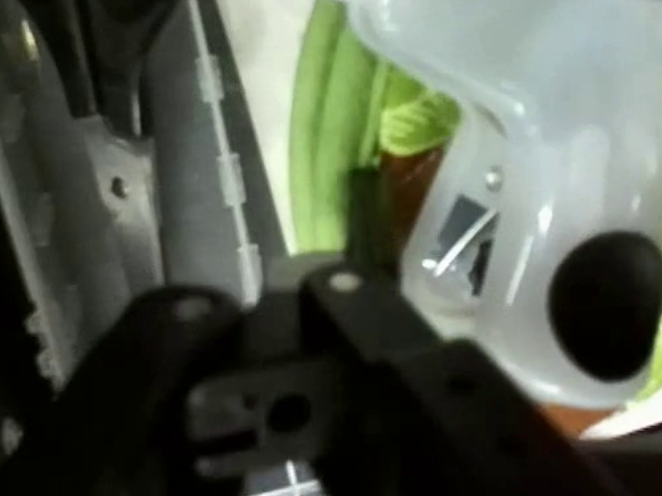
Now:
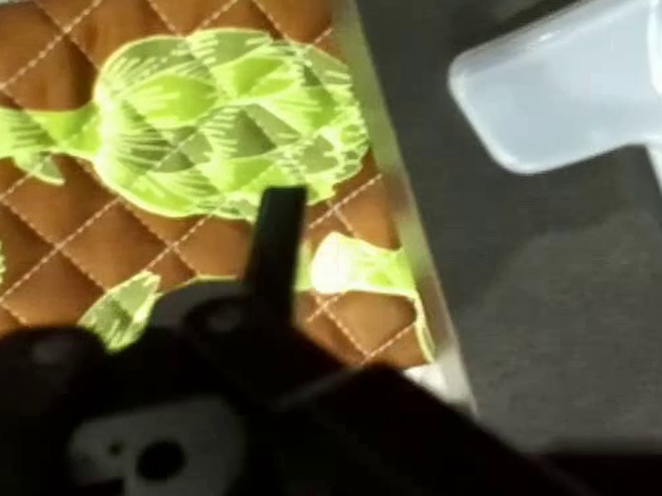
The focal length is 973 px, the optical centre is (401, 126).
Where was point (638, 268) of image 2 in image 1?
out of view
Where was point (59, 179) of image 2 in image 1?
out of view
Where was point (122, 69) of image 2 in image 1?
out of view
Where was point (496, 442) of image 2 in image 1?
on the gripper
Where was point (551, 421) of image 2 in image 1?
out of view
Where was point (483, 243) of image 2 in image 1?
out of view
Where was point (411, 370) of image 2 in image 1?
out of view
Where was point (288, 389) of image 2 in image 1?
on the gripper
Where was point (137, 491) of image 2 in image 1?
on the gripper
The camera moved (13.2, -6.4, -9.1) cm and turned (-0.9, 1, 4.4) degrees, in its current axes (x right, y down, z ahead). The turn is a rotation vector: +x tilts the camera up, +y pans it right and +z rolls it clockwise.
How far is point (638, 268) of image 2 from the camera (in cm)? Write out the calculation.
Same point in image 1: out of view, so can't triangulate
Depth by eye ≈ 21.7 cm
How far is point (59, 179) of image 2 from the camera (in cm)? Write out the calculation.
Same point in image 1: out of view, so can't triangulate
Depth by eye ≈ 25.8 cm
